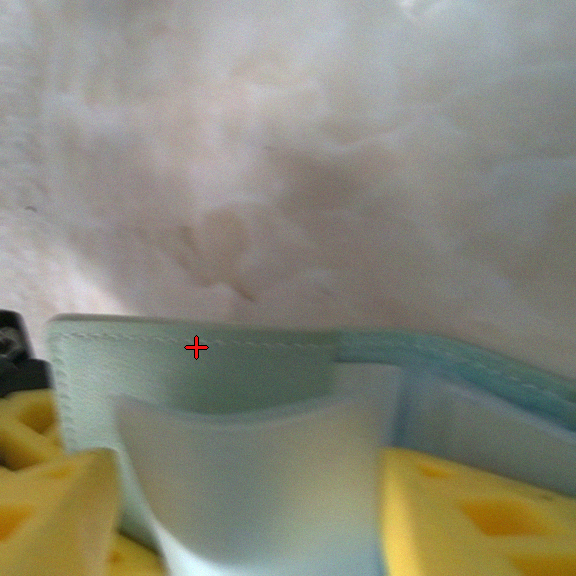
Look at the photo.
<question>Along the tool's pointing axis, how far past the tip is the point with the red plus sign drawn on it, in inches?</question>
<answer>0.2 inches</answer>
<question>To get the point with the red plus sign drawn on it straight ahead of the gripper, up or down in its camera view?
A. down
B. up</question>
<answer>B.</answer>
